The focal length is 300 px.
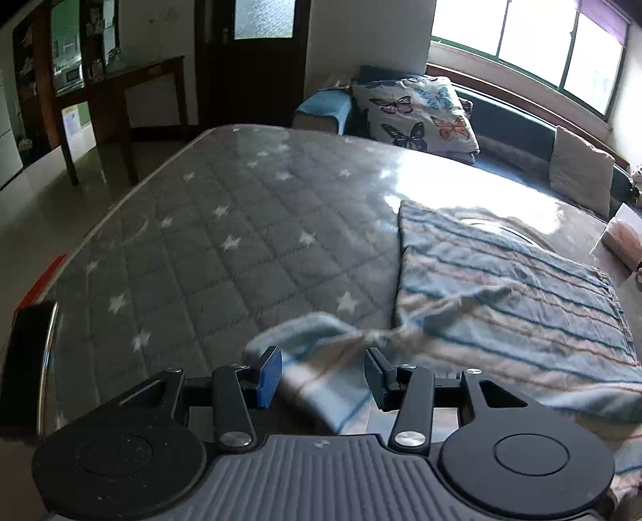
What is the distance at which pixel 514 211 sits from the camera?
1.489 feet

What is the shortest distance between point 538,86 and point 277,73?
2.193 metres

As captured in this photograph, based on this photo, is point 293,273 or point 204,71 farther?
point 204,71

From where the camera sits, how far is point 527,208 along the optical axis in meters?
0.473

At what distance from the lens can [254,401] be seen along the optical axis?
0.096m

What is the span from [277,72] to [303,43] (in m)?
0.332

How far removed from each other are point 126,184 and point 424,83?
2092 mm

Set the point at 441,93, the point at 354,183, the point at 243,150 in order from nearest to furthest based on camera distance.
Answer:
the point at 354,183, the point at 243,150, the point at 441,93

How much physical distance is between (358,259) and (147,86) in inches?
102.68

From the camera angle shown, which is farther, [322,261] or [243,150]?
[243,150]

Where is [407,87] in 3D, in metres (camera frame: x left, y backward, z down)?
(-0.457, -1.330, -1.052)

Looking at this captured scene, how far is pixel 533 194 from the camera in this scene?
0.527 m

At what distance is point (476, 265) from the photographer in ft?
1.118

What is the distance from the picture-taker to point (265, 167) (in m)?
0.459

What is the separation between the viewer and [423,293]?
29.6cm

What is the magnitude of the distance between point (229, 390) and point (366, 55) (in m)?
2.061

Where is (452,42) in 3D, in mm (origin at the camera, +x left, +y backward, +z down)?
(-1079, -1724, -2004)

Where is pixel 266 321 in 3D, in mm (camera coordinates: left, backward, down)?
(51, -263, 36)

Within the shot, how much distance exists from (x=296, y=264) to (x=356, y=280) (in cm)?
6.5

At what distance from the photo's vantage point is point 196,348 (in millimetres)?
237

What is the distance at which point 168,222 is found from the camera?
34.8 centimetres

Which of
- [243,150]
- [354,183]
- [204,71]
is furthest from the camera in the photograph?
[204,71]
